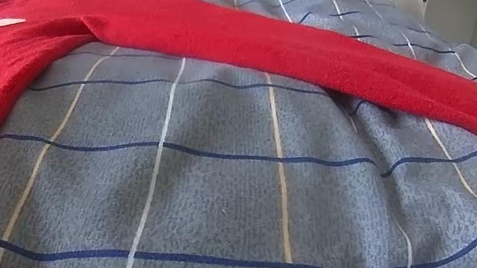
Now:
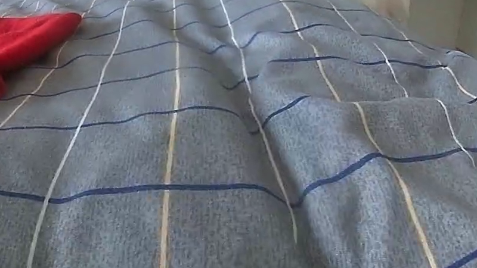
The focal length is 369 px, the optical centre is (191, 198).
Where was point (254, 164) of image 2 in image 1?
[324, 92]
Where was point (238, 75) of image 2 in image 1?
hidden
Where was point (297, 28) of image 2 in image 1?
[339, 13]
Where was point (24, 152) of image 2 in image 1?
[148, 70]
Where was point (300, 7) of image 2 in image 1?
out of view
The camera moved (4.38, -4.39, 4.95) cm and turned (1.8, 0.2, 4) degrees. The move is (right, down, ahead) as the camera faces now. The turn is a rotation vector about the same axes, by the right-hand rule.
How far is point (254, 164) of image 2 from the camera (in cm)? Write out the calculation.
In image 1: (324, 92)
Lens distortion: too large to triangulate
Depth by eye: about 13.8 cm
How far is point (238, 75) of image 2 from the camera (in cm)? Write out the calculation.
In image 1: hidden, so can't triangulate
Depth by eye: about 21.6 cm
